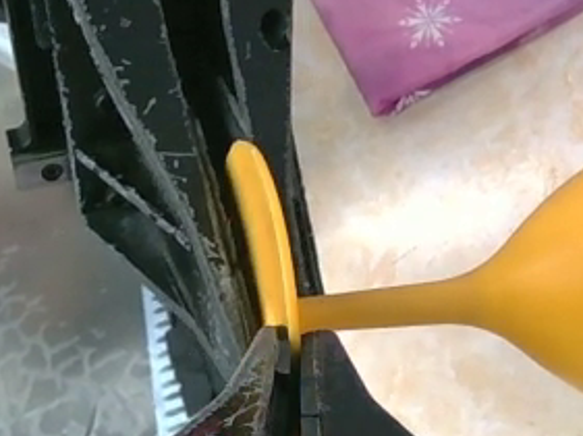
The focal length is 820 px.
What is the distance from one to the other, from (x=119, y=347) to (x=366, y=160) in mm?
222

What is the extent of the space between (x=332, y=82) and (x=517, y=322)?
43.6 centimetres

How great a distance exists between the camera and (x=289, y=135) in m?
0.189

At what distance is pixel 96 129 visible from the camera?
0.204 metres

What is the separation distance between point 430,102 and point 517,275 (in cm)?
39.1

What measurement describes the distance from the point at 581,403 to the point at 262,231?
346mm

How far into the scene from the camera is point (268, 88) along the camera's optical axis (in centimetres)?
18.7

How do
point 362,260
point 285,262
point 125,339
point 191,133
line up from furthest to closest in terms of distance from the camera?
point 125,339, point 362,260, point 191,133, point 285,262

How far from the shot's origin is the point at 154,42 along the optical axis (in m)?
0.177

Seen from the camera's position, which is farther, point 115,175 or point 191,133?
point 115,175

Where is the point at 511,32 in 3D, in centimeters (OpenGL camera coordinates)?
(14.3, 12.1, -52.5)

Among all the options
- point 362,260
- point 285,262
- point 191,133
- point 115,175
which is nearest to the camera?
point 285,262

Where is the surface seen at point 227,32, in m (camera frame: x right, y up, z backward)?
(-0.014, 0.041, -0.183)

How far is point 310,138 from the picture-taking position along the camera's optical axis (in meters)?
0.588

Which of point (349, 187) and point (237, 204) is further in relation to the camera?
point (349, 187)

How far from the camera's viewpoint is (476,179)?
521 millimetres

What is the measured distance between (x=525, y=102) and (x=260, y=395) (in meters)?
0.458

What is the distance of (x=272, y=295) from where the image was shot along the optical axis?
6.30 inches

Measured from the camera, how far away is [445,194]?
0.527 meters

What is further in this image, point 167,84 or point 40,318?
point 40,318

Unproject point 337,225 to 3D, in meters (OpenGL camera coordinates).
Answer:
(0.032, -0.005, -0.555)

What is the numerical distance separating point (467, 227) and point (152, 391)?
24.4 cm

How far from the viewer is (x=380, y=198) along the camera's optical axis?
0.547 metres
